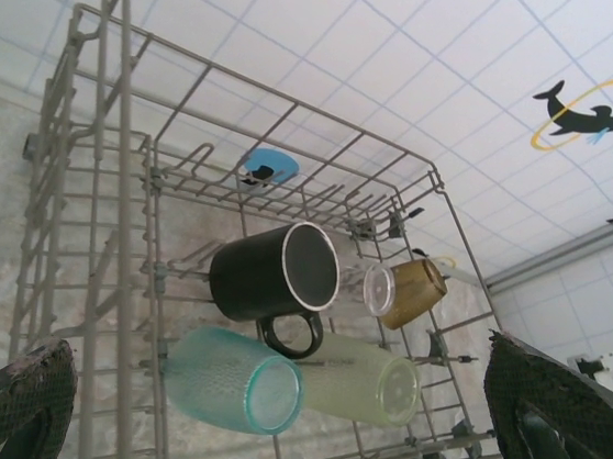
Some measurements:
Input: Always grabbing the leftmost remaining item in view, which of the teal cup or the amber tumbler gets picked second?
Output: the amber tumbler
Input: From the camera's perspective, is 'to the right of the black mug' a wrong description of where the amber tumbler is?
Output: no
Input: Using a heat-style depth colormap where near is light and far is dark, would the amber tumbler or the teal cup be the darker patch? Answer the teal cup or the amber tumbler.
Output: the amber tumbler
